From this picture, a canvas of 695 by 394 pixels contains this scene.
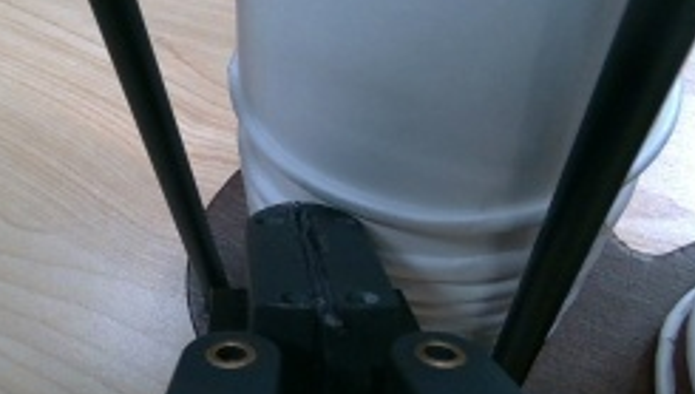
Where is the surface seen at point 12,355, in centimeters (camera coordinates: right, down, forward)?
(-8.8, 4.2, 14.8)

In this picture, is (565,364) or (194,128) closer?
(565,364)

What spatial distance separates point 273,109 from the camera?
0.086 m

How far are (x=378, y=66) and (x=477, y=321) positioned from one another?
48mm

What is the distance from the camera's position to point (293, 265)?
0.083m

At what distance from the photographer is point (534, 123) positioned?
0.075 metres

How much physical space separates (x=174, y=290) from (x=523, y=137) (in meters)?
0.115

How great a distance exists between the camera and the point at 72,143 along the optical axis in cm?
20.1

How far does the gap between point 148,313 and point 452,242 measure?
0.100 metres

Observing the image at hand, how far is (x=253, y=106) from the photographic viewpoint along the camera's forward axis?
0.091 m

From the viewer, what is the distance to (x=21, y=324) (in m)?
0.154

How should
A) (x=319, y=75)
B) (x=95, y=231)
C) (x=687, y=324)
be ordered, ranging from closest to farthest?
1. (x=319, y=75)
2. (x=687, y=324)
3. (x=95, y=231)

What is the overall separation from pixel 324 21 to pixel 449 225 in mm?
32

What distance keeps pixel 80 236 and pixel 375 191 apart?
0.122m

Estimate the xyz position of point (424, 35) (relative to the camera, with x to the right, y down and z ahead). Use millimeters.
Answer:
(8, -17, 69)

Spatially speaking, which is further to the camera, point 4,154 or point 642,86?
point 4,154

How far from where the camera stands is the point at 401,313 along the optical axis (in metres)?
0.079

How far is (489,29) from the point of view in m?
0.067

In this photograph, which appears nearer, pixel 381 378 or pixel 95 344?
pixel 381 378

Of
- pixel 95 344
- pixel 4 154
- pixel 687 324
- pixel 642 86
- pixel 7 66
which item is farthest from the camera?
pixel 7 66

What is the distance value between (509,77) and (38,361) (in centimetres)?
13.6

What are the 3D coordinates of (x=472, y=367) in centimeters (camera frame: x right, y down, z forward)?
(1.4, 1.9, 7.2)

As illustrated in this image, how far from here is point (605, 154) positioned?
60mm
